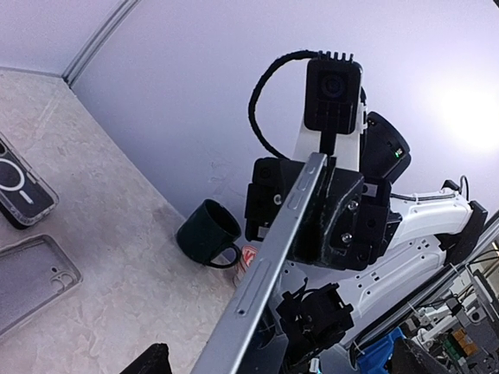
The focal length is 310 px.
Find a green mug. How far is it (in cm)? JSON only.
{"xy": [212, 234], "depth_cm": 49.3}
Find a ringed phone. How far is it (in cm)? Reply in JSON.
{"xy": [21, 186], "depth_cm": 27.3}
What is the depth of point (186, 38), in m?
0.591
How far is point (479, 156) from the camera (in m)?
0.604
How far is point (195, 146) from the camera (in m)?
0.646
